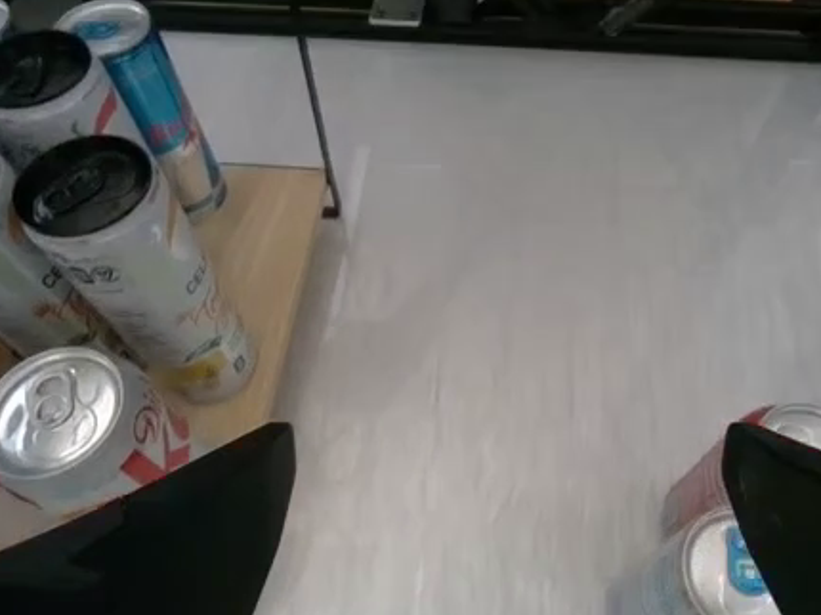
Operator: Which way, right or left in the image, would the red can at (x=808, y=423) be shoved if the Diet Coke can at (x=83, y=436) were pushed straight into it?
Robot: right
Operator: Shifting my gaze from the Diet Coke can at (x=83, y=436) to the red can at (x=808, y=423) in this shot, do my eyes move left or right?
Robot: right
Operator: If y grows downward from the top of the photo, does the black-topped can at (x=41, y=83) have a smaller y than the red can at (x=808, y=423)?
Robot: yes
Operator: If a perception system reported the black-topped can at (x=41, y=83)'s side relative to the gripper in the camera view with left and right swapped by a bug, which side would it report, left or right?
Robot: right
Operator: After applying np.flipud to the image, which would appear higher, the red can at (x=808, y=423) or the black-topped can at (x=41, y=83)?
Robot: the red can
